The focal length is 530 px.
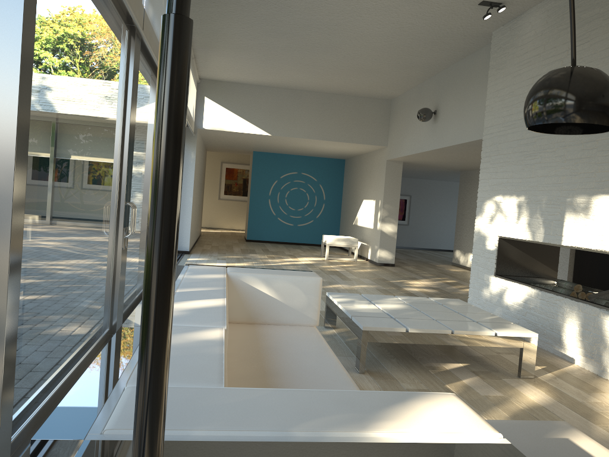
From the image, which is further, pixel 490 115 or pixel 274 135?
pixel 274 135

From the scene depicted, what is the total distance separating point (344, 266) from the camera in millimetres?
9261

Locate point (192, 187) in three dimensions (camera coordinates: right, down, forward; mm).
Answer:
(-1942, -591, 9184)

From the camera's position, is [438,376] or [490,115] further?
[490,115]

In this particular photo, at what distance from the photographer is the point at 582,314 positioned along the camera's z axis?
13.0 feet

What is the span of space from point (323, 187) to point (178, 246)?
4827mm

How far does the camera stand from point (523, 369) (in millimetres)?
3546

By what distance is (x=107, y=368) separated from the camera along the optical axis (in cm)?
124

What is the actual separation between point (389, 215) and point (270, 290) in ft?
23.2

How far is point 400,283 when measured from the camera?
301 inches

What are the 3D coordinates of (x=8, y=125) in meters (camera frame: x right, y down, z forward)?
(-0.90, -0.29, 1.59)

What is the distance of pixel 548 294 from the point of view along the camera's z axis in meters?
4.39

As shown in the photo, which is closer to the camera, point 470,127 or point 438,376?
point 438,376

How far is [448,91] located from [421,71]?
588 mm

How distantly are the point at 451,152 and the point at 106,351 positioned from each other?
6.99 meters

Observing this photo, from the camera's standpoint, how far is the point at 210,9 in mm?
5680

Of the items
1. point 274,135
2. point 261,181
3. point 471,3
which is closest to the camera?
point 471,3

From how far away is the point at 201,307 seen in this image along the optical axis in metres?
1.94

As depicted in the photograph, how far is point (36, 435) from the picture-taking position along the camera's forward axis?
88cm

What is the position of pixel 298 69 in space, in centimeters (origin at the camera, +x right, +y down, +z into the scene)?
(-9, -229, 793)

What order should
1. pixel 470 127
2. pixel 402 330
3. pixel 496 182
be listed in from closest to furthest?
pixel 402 330 → pixel 496 182 → pixel 470 127

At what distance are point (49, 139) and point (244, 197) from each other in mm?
14567

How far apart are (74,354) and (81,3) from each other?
64.8 inches
